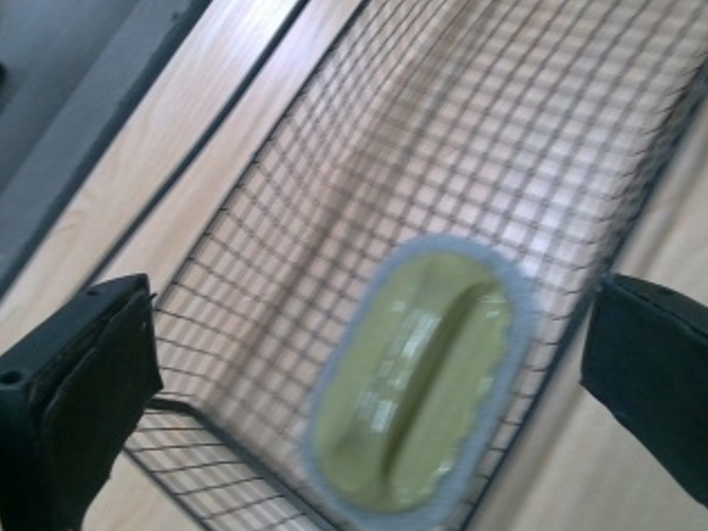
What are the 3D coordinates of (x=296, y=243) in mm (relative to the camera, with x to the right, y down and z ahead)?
(-34, -13, 285)

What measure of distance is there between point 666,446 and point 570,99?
0.232m

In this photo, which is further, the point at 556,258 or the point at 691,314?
the point at 556,258

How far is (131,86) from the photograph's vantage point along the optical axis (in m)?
1.247

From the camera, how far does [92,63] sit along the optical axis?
132.3 cm

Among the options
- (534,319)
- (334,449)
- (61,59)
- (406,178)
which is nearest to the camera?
(334,449)

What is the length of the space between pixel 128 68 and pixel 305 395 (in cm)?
132.4

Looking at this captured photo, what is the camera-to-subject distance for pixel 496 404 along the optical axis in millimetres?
211

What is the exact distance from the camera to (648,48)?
26.7 centimetres

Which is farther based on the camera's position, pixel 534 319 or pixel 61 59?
pixel 61 59

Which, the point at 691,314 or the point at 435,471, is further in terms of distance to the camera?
the point at 435,471

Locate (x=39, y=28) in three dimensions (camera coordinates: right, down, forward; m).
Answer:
(-0.997, -0.754, 1.458)

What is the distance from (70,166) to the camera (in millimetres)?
1209

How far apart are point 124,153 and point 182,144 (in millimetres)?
50

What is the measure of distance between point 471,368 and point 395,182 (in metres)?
0.119

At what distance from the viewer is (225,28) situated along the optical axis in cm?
36.4

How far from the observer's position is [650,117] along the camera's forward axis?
0.255 m

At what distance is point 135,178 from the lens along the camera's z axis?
33.8cm

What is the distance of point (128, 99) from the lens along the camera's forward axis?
123.7 cm

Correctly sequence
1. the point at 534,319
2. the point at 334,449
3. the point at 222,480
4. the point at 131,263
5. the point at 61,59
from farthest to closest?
the point at 61,59, the point at 131,263, the point at 222,480, the point at 534,319, the point at 334,449

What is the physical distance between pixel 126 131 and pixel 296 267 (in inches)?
7.46

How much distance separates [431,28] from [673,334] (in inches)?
11.08

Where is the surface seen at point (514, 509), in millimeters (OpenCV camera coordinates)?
(69, 106, 214)
